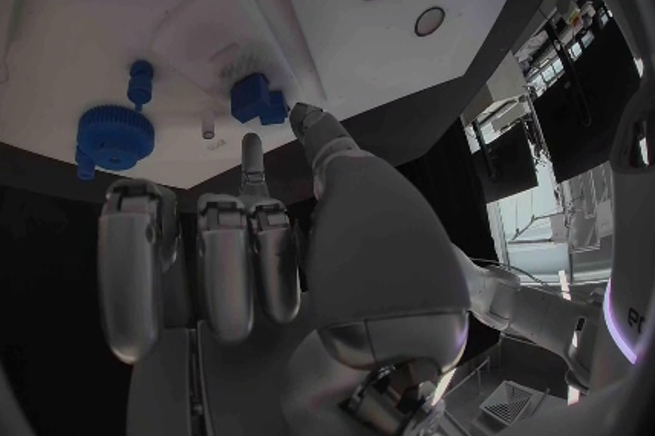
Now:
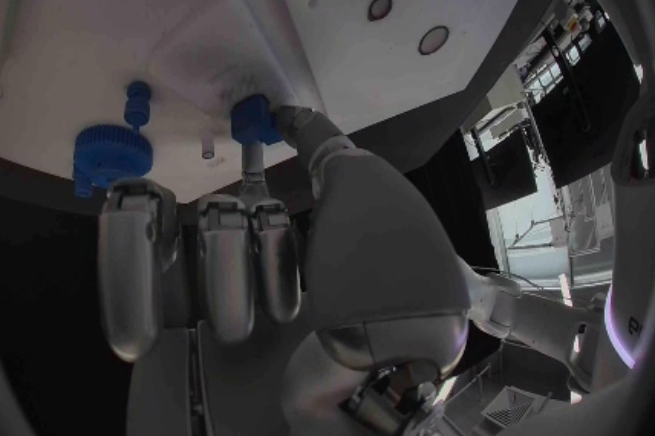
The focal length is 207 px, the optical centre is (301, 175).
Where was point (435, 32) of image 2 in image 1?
[430, 13]
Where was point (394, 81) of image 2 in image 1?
[391, 63]
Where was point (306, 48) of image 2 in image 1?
[304, 26]
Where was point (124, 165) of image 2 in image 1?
[127, 146]
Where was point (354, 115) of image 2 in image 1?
[352, 97]
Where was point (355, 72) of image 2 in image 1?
[352, 53]
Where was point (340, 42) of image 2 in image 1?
[336, 21]
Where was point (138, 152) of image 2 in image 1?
[140, 132]
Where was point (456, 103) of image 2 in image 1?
[455, 89]
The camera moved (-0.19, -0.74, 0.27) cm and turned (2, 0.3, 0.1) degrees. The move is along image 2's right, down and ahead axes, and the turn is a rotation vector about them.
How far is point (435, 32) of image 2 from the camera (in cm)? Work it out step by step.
Same point in image 1: (430, 13)
Lens distortion: too large to triangulate
Depth ≈ 10.1 cm
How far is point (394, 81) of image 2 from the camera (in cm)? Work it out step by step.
Same point in image 1: (391, 63)
Lens distortion: too large to triangulate
Depth ≈ 14.6 cm
